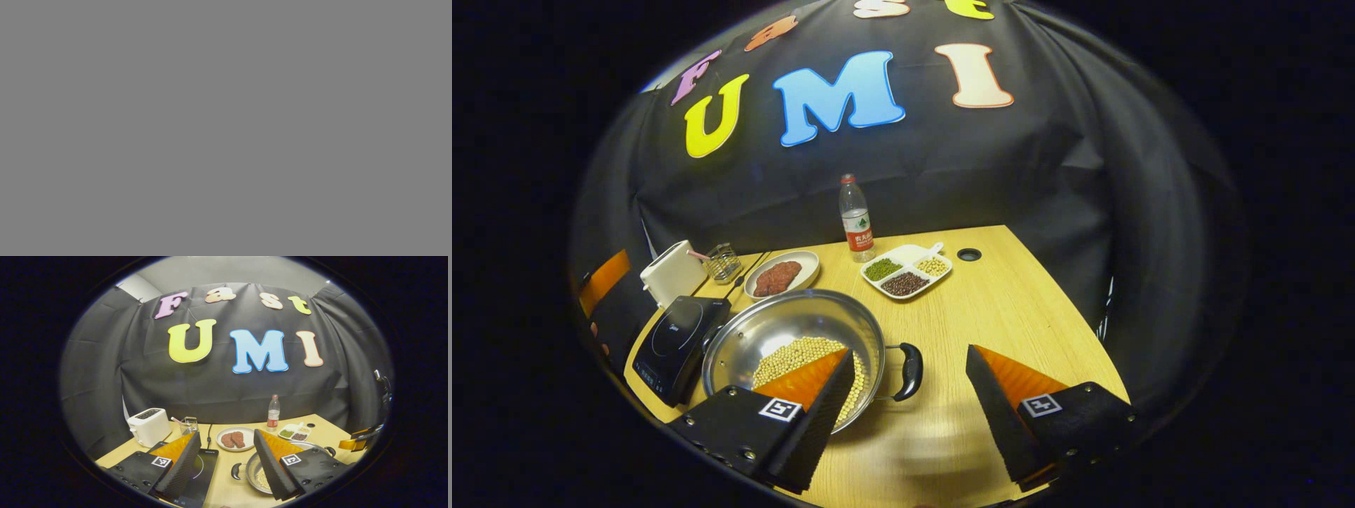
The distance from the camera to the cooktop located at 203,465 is 26.8 centimetres.
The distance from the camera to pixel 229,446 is 43.4 centimetres.
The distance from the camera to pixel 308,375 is 58.9 centimetres.
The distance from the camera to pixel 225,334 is 64.8 centimetres.
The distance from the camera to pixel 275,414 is 50.7 centimetres.
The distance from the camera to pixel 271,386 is 63.5 centimetres.
